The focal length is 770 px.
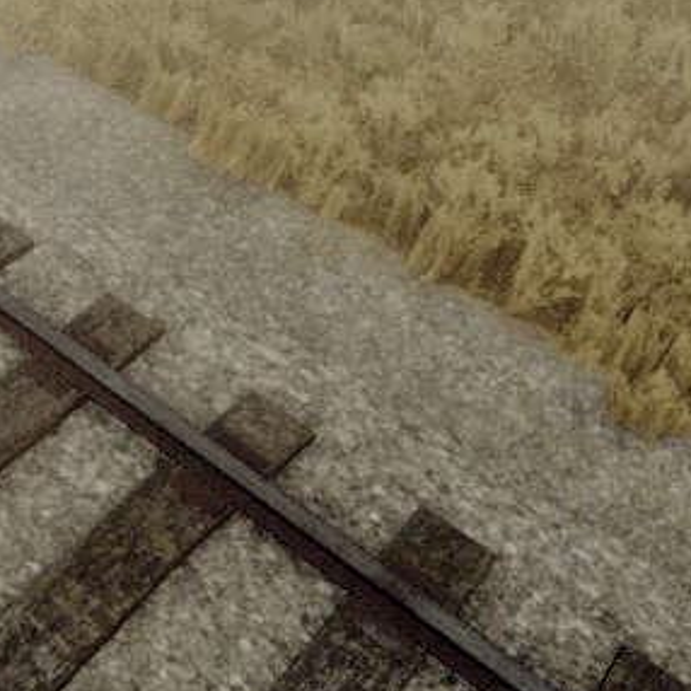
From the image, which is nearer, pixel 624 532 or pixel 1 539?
pixel 1 539

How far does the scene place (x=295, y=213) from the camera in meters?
5.30

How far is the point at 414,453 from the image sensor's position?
3907mm

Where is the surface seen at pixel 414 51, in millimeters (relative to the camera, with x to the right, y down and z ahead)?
(611, -2509, 6962)

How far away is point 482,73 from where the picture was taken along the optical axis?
21.3ft

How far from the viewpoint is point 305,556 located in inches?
135

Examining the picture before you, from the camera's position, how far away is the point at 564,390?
438 cm

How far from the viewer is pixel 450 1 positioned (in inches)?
306

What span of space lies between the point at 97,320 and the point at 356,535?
6.20 ft

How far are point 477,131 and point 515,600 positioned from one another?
3.64 meters

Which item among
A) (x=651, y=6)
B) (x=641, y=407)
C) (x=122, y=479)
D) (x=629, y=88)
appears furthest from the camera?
(x=651, y=6)

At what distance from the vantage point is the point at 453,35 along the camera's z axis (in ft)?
23.0

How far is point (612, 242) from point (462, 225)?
1.23 m

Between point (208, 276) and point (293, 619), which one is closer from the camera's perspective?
point (293, 619)

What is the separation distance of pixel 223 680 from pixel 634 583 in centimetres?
193

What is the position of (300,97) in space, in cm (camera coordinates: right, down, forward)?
(-34, -188, 618)

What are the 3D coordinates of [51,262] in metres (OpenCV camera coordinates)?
(-1.73, -0.47, 4.67)

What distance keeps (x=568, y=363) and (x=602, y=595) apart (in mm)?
1551

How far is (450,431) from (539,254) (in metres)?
1.72

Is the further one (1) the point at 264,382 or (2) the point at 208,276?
(2) the point at 208,276

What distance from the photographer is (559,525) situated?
3723mm

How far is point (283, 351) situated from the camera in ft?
14.3

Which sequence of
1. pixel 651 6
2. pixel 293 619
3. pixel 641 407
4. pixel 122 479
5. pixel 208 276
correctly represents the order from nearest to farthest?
pixel 293 619 → pixel 122 479 → pixel 641 407 → pixel 208 276 → pixel 651 6
